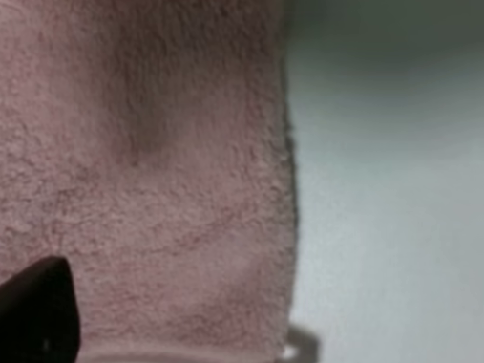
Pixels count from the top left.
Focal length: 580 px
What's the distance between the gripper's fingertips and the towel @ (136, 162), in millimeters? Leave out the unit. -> 69
